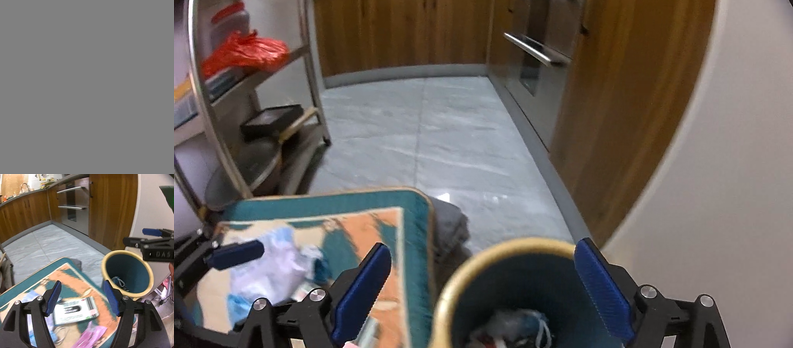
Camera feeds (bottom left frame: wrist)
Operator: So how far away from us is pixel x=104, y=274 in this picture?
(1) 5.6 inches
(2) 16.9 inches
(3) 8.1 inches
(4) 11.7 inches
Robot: (4) 11.7 inches
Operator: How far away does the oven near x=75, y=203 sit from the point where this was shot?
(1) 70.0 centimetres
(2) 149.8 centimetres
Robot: (1) 70.0 centimetres
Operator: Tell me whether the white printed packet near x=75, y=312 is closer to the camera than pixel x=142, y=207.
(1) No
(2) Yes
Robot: (2) Yes
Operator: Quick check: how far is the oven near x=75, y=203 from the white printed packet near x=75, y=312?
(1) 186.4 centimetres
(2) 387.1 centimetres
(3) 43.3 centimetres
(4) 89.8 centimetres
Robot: (4) 89.8 centimetres
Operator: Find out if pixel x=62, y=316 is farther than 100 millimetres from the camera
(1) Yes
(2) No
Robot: (1) Yes
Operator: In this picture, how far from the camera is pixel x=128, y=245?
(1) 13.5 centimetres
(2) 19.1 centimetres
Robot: (1) 13.5 centimetres
